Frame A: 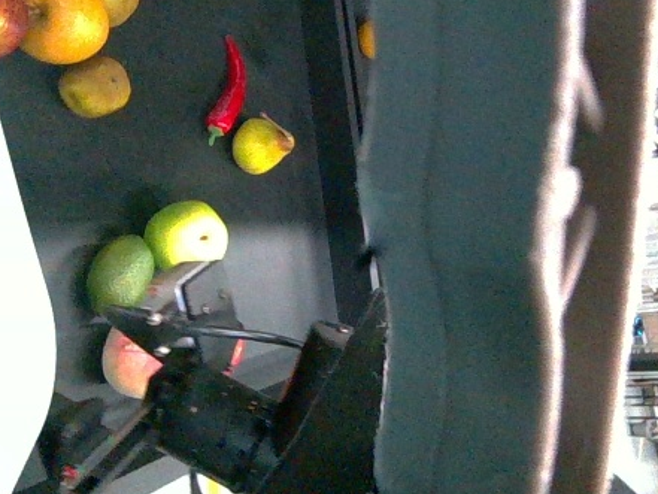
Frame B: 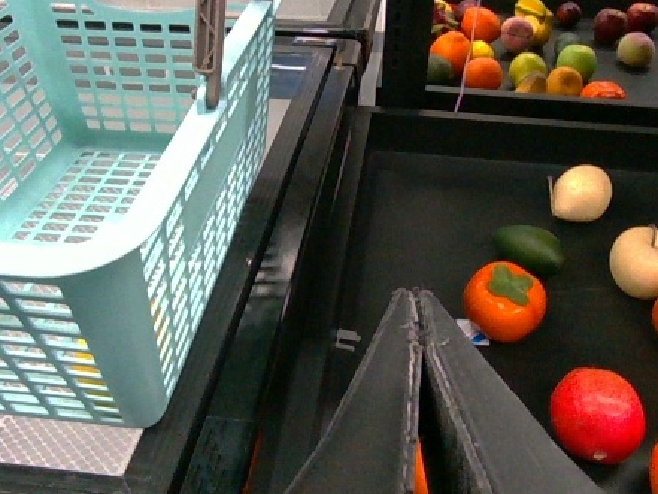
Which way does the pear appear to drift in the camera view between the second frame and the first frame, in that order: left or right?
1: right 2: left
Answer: 2: left
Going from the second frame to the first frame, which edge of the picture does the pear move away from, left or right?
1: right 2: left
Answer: 1: right
